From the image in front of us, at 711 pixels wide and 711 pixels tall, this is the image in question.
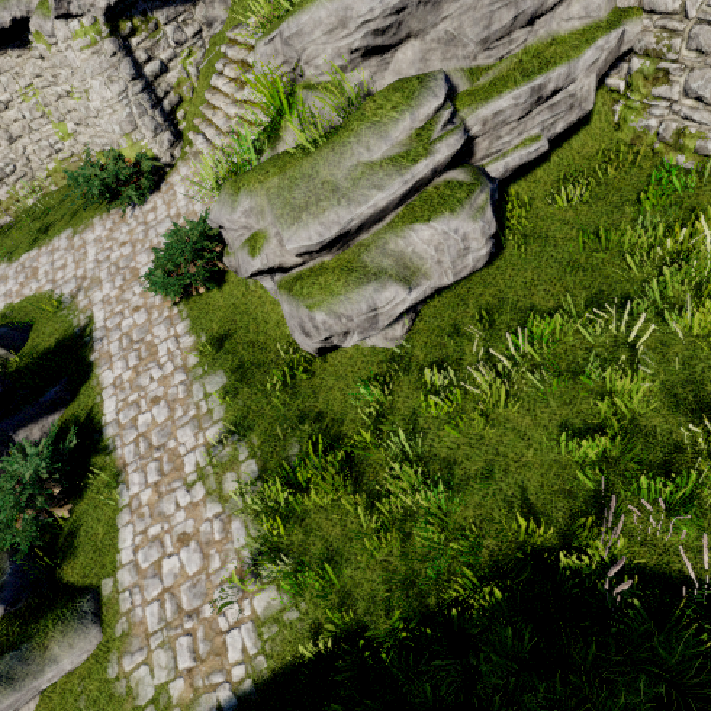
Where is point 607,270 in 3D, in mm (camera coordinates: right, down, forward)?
(3597, -1181, 6851)

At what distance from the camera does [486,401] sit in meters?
6.04

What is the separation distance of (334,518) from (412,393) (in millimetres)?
2087

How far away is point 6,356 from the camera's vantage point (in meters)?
10.2

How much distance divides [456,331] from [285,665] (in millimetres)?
4999

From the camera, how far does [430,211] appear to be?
629 centimetres

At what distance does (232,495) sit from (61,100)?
15.0m

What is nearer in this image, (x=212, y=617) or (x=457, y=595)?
(x=457, y=595)

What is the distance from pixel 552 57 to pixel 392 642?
786 centimetres

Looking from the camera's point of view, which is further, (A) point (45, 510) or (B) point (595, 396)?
(A) point (45, 510)

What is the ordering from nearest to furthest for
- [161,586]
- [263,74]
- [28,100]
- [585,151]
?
[161,586]
[263,74]
[585,151]
[28,100]

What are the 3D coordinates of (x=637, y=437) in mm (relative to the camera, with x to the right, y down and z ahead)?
(3183, 944, 5228)

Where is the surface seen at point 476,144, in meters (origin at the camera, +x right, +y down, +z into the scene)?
(1.80, -3.11, 7.30)

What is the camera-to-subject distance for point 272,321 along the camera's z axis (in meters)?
8.55

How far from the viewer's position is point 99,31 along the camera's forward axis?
38.5 ft

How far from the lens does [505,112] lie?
702 centimetres

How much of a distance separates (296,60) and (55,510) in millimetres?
7766

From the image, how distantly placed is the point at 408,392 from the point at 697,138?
570 centimetres

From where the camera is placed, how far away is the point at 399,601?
16.2 feet

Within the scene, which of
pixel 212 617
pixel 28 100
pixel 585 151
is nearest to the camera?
pixel 212 617

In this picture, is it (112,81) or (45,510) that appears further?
(112,81)

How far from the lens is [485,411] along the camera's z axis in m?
6.10

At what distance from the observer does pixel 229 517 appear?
245 inches
